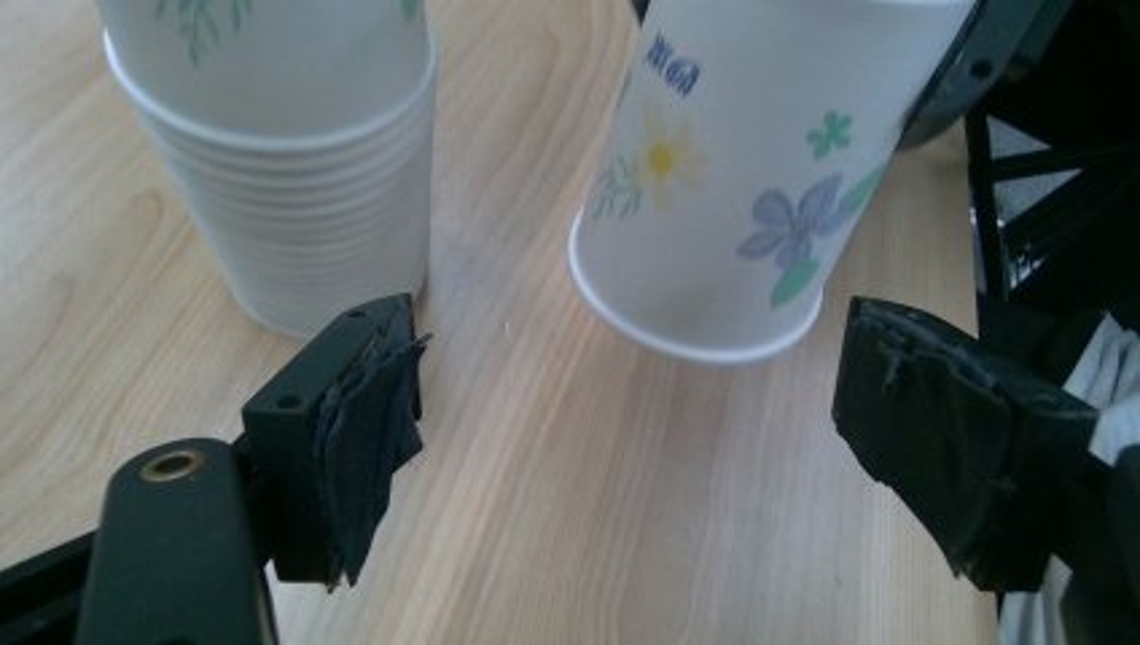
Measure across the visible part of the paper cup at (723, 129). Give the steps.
Physical span ≈ 5.5 cm
Endpoints: (627, 81), (865, 201)
Apparent span = sqrt((865 - 627)^2 + (201 - 81)^2) = 267 px
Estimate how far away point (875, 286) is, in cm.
27.9
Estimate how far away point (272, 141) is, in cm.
12.7
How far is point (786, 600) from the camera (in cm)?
19.8
